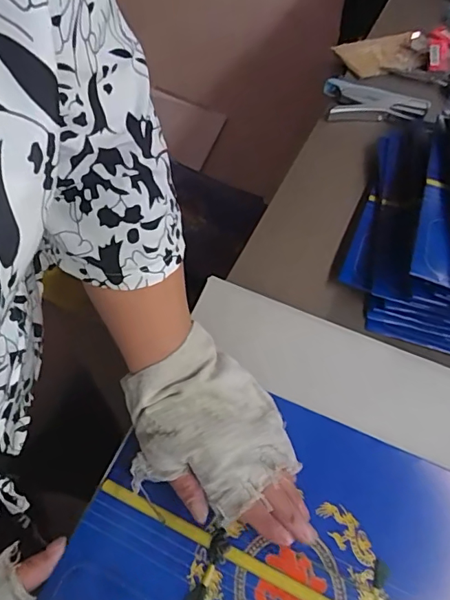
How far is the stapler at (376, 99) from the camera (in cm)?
71.9
